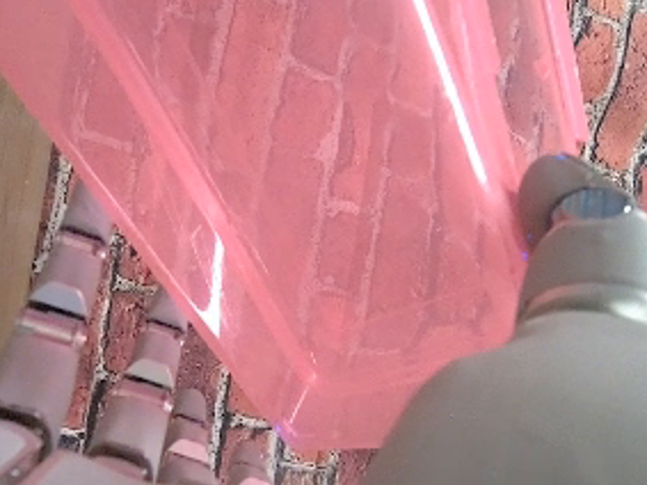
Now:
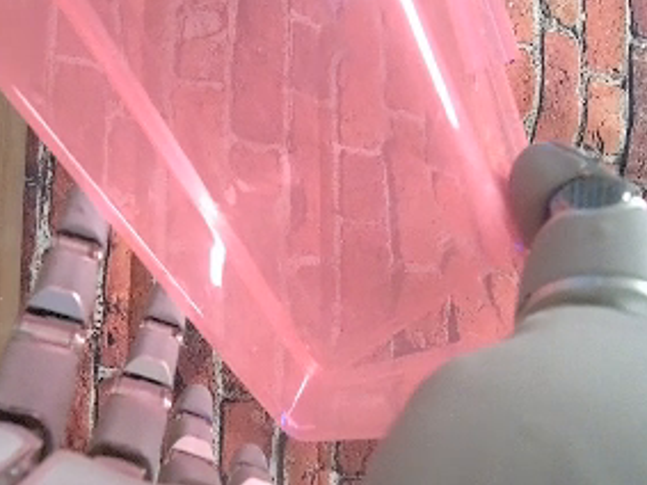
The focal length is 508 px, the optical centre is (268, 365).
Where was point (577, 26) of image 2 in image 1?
out of view
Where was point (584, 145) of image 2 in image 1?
out of view
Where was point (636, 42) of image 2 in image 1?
out of view
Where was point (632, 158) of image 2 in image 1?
out of view
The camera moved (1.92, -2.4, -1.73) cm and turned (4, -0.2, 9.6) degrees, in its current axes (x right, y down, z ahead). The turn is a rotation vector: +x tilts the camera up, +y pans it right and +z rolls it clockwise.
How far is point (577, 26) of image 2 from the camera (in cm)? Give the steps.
Match in image 1: out of view, so can't triangulate
Estimated depth ≈ 68.8 cm
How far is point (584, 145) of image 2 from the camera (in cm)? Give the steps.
Match in image 1: out of view, so can't triangulate
Estimated depth ≈ 68.7 cm
